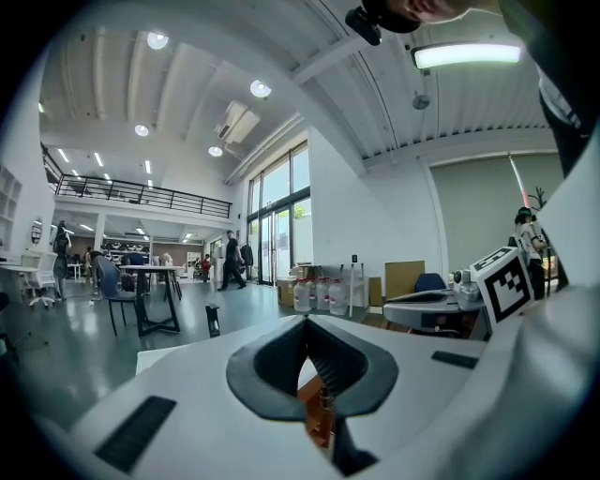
**Question:** How far into the scene is the surface at (170, 225), counting from the camera (feet)? Digits only.
**Answer:** 15.2

**Question:** Order the surface at (342, 144) and the surface at (187, 231) by distance to the camera: which is closest?
**Answer:** surface at (342, 144)

**Question:** Would you say the surface at (311, 192) sits under 20 feet away from the camera?
**Answer:** Yes

**Question:** Between the surface at (397, 199) and the surface at (281, 215), which is further from where the shot was taken?
**Answer:** surface at (281, 215)

**Question:** Estimate how far the surface at (170, 225) lies from the surface at (342, 144) in the physical scene. I need it in feet. Digits only.
**Answer:** 22.2

**Question:** Quick check: how far is the surface at (281, 215) from the surface at (397, 199) (feet)? Digits only.
**Answer:** 10.4

**Question:** At what distance from the camera does the surface at (369, 245) appear (feet)? Digits only.
**Answer:** 7.6

**Question:** Estimate the distance that separates the surface at (311, 192) and the surface at (187, 231). I need it in feet. Digits only.
**Answer:** 19.9

